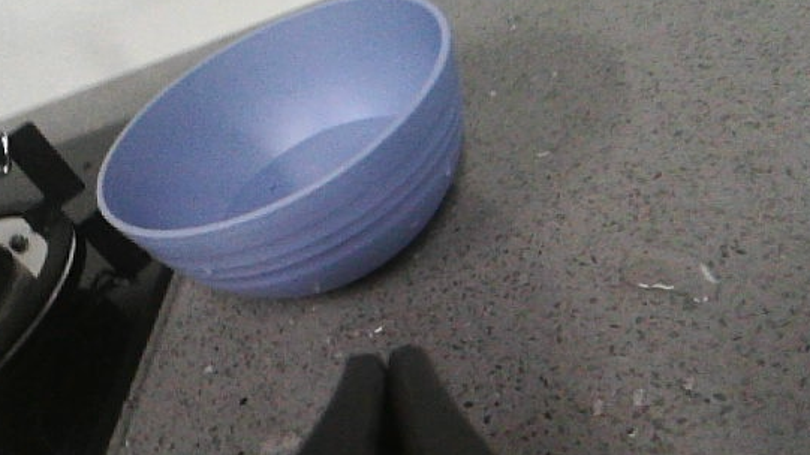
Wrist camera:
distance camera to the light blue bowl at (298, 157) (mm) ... 349
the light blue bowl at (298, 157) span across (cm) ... 12.2
